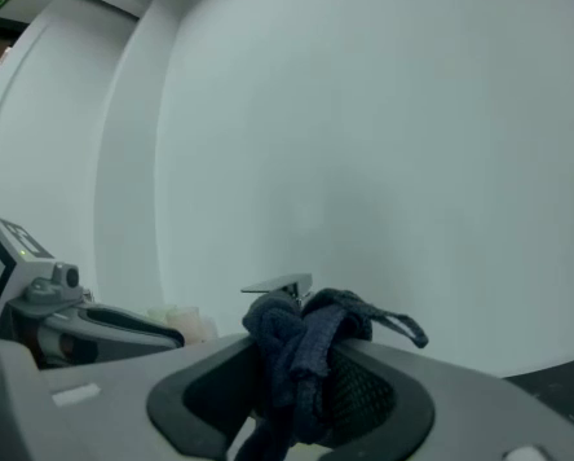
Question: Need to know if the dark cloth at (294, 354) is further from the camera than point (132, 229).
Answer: No

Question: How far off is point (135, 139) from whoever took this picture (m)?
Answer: Close to 0.550 meters.

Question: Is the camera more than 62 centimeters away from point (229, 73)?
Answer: No

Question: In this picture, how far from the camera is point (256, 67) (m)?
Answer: 0.370 meters from the camera.

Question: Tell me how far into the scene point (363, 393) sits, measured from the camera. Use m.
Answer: The depth is 0.060 meters.

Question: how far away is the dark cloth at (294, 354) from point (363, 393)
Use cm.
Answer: Best guess: 3.7 centimeters.

